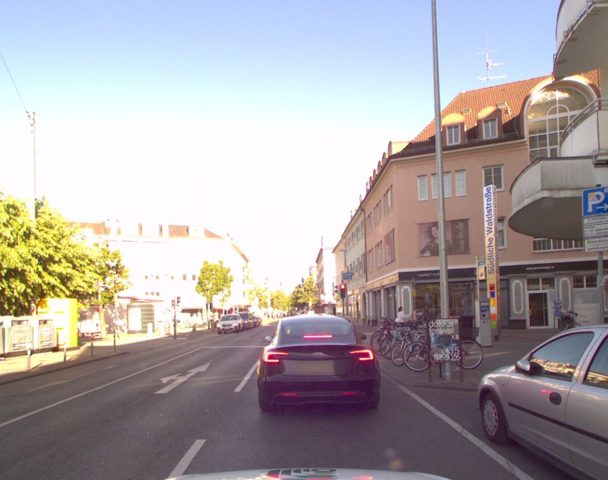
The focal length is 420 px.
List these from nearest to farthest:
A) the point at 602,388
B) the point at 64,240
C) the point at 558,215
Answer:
the point at 602,388 < the point at 558,215 < the point at 64,240

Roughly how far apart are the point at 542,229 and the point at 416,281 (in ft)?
46.6

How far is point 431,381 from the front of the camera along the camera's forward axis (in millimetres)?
8097

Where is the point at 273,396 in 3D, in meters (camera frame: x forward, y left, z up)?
(5.49, 0.42, -2.10)

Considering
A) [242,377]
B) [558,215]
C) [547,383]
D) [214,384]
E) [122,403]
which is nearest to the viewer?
[547,383]

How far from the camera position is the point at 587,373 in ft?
10.6

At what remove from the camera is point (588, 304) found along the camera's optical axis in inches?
937

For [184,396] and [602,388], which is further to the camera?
[184,396]

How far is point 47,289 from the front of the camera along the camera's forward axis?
767 inches

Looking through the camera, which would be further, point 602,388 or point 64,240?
point 64,240

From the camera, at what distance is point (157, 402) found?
6.91 meters

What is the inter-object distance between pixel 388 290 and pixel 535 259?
1044 centimetres

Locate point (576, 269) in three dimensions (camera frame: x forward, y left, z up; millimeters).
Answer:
(24040, -15247, -1735)

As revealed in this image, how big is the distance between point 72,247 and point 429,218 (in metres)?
20.6

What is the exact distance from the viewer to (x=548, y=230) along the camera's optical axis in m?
13.4

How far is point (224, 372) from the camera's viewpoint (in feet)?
33.2

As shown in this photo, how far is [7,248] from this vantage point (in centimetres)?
1633

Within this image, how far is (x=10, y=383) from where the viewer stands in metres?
10.6

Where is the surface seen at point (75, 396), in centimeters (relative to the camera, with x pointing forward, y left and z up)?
(789, 454, -305)

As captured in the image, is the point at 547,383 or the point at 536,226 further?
the point at 536,226

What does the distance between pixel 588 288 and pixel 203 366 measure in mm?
22527

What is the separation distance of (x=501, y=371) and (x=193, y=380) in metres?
6.81

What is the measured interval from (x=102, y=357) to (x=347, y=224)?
35435 mm
